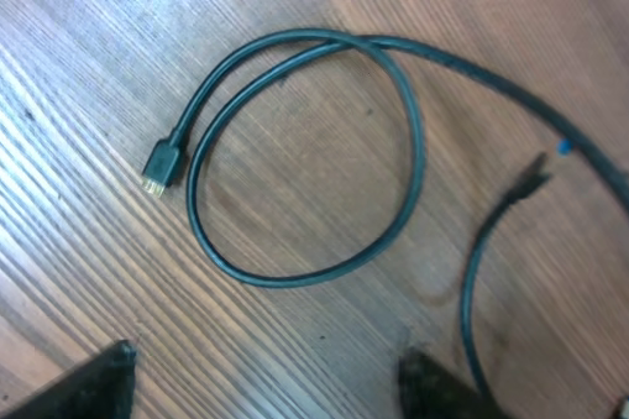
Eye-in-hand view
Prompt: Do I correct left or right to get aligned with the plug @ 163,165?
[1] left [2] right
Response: 1

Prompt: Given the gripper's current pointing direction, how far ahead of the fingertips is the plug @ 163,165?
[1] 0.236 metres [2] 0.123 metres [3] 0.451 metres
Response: 2

